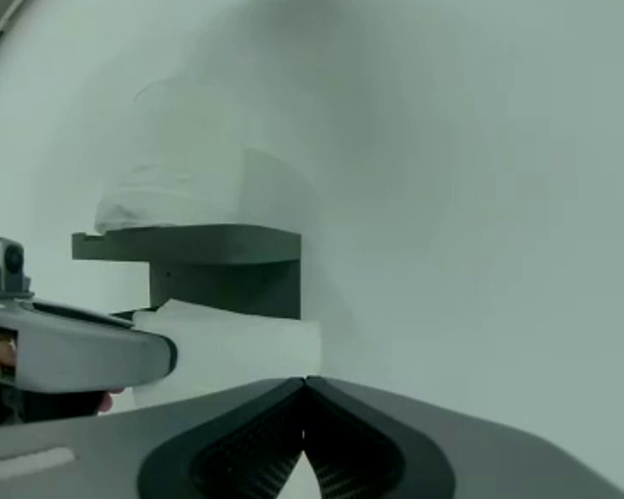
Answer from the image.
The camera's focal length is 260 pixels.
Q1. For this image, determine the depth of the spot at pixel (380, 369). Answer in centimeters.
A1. about 20 cm

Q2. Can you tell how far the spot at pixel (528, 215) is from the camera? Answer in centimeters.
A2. about 17 cm

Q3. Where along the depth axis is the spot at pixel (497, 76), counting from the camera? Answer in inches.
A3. about 7 in

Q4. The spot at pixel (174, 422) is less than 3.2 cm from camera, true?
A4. no

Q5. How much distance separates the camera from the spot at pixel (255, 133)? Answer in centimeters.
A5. about 23 cm

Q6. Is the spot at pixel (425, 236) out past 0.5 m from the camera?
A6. no

